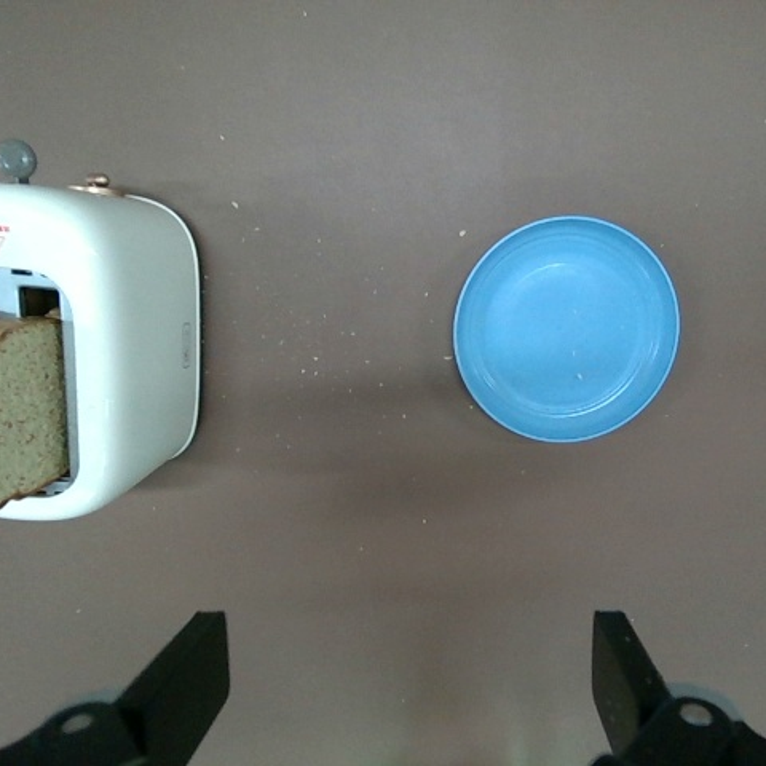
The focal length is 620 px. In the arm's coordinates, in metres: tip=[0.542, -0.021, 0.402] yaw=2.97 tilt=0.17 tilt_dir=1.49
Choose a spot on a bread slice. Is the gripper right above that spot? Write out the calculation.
Bread slice: at (2, 402)
Going straight down, the gripper lands at: (433, 344)
Error right in the image ~ -0.251 m
Error up in the image ~ 0.008 m (measured parallel to the ground, though from here the point appears below the landing spot)
Image right, in the arm's axes = (cos(yaw), sin(yaw)) = (cos(2.97), sin(2.97)) = (-0.985, 0.171)
Image up, in the arm's axes = (-sin(yaw), cos(yaw)) = (-0.171, -0.985)
Move = error right * image right + error up * image up = -0.251 * (-0.985, 0.171) + 0.008 * (-0.171, -0.985) = (0.246, -0.051) m
Target = tip + move = (0.542, -0.021) + (0.246, -0.051) = (0.788, -0.072) m
Length of the move = sqrt(0.246**2 + (-0.051)**2) = 0.251 m
Lined up (within 0.02 m)? 0.251 >= 0.02, so no
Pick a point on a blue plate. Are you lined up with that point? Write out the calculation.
Blue plate: at (565, 319)
Going straight down, the gripper lands at: (433, 344)
Error right in the image ~ 0.119 m
Error up in the image ~ 0.021 m
Image right, in the arm's axes = (cos(yaw), sin(yaw)) = (cos(2.97), sin(2.97)) = (-0.985, 0.171)
Image up, in the arm's axes = (-sin(yaw), cos(yaw)) = (-0.171, -0.985)
Move = error right * image right + error up * image up = 0.119 * (-0.985, 0.171) + 0.021 * (-0.171, -0.985) = (-0.121, 0.000) m
Target = tip + move = (0.542, -0.021) + (-0.121, 0.000) = (0.421, -0.021) m
Length of the move = sqrt((-0.121)**2 + 0.000**2) = 0.121 m
Lined up (within 0.02 m)? 0.121 >= 0.02, so no
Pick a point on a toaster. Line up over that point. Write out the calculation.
Toaster: at (90, 251)
Going straight down, the gripper lands at: (433, 344)
Error right in the image ~ -0.211 m
Error up in the image ~ 0.092 m
Image right, in the arm's axes = (cos(yaw), sin(yaw)) = (cos(2.97), sin(2.97)) = (-0.985, 0.171)
Image up, in the arm's axes = (-sin(yaw), cos(yaw)) = (-0.171, -0.985)
Move = error right * image right + error up * image up = -0.211 * (-0.985, 0.171) + 0.092 * (-0.171, -0.985) = (0.192, -0.127) m
Target = tip + move = (0.542, -0.021) + (0.192, -0.127) = (0.734, -0.148) m
Length of the move = sqrt(0.192**2 + (-0.127)**2) = 0.230 m
Lined up before the move (within 0.02 m)? 0.230 >= 0.02, so no
